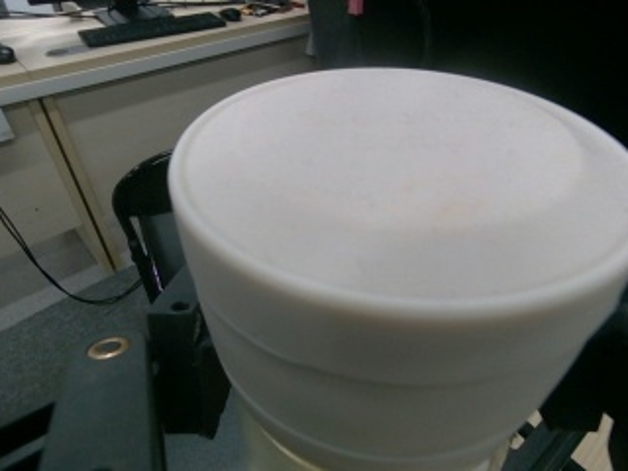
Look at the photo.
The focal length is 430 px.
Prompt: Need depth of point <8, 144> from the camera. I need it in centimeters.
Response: 118.6

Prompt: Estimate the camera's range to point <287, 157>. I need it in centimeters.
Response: 6.2

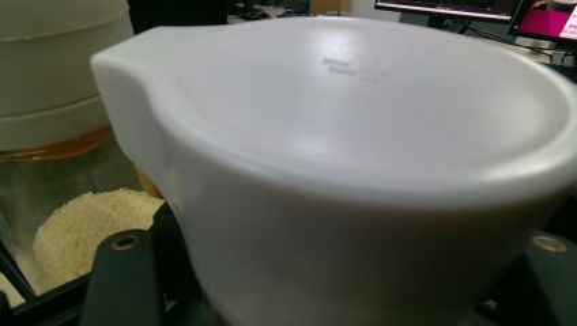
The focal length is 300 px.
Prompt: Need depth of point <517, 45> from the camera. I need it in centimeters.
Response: 146.9

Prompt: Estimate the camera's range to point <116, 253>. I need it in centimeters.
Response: 6.9

